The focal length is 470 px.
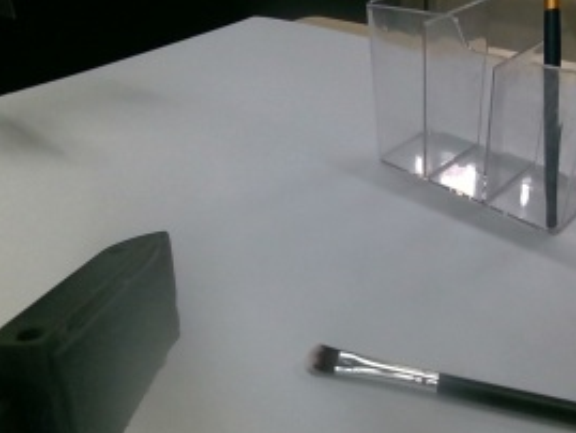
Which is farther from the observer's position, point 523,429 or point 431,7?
point 431,7

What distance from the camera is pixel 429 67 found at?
0.765 feet

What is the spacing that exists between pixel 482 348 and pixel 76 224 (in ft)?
0.82

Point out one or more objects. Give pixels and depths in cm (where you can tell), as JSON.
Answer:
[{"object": "makeup brush", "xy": [493, 389], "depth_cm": 15.7}, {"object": "white table", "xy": [110, 157], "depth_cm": 37.7}, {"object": "clear three-compartment organizer", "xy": [493, 103]}]

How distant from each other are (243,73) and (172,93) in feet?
0.24

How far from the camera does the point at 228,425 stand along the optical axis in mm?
174

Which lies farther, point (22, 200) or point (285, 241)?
point (22, 200)

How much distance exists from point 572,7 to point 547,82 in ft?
0.20

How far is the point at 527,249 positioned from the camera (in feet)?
0.70

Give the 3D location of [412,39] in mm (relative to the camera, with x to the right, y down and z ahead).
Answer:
(64, -91, 234)

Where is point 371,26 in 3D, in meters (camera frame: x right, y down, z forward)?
(0.046, -0.105, 0.254)

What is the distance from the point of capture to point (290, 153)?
0.34 meters

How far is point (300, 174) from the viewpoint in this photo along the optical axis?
30.9 centimetres

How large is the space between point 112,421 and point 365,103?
35.0cm

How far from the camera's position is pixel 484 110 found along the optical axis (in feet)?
0.71

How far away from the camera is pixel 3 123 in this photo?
472 mm

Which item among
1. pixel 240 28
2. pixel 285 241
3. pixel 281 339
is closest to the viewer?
pixel 281 339

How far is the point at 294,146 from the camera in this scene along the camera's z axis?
0.34m
